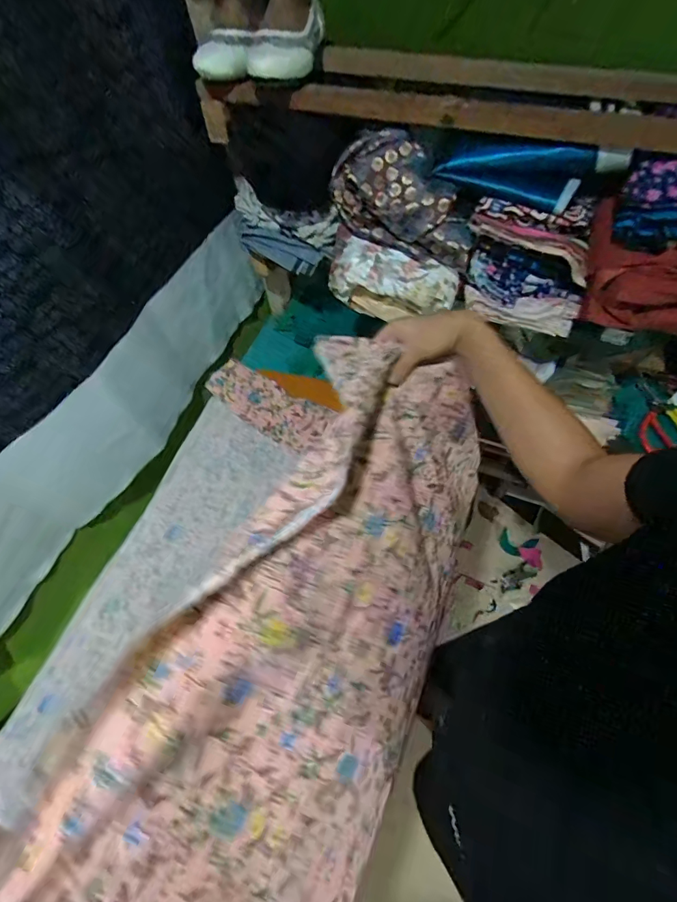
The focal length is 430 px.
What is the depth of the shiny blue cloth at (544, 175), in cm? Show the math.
Endpoints: (444, 158), (624, 172)
Real size ≈ 24.5 cm
Apparent size = √((624 - 444)² + (172 - 158)²) = 181 px
Distance from the camera = focal length × real size / apparent size = 430 × 24.5 / 181 = 58.2 cm
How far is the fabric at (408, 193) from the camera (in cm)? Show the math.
Endpoints: (330, 183), (474, 238)
Real size ≈ 22.7 cm
Apparent size = √((474 - 330)² + (238 - 183)²) = 154 px
Distance from the camera = focal length × real size / apparent size = 430 × 22.7 / 154 = 63.4 cm
